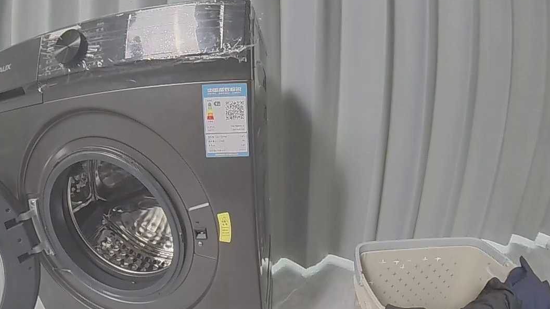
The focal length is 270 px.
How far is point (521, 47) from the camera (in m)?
0.900
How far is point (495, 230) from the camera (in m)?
1.197
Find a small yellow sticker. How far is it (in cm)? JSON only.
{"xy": [224, 215], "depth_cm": 44.4}
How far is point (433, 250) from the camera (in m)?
0.669
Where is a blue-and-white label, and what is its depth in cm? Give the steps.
Position in the image: (224, 101)
Edges: (224, 83), (226, 156)
Size in pixels = √((226 − 224)² + (156 − 83)²) = 73 px
Physical size ≈ 11.0 cm
Depth = focal length × physical size / size in pixels = 270 × 11.0 / 73 = 40.7 cm
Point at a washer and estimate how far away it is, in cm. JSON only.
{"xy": [120, 207], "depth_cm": 75.6}
